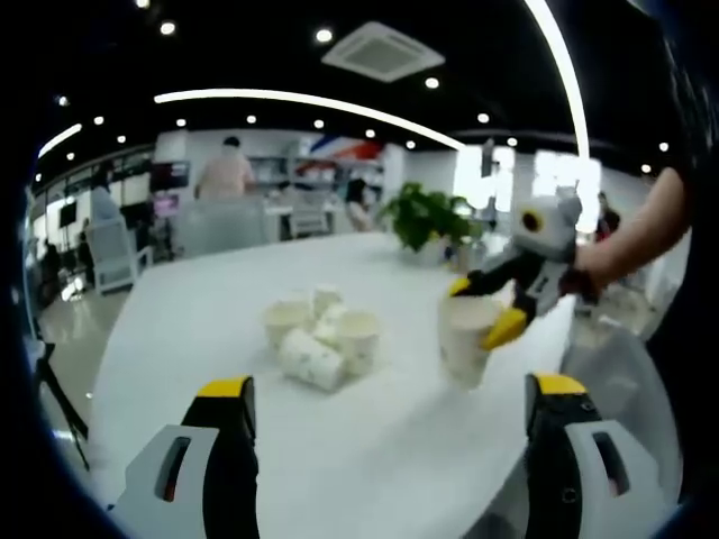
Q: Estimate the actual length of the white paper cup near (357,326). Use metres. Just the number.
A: 0.096
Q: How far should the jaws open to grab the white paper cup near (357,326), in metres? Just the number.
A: 0.055
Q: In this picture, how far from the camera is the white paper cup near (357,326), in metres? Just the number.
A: 0.335
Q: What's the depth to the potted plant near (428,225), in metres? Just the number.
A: 0.810
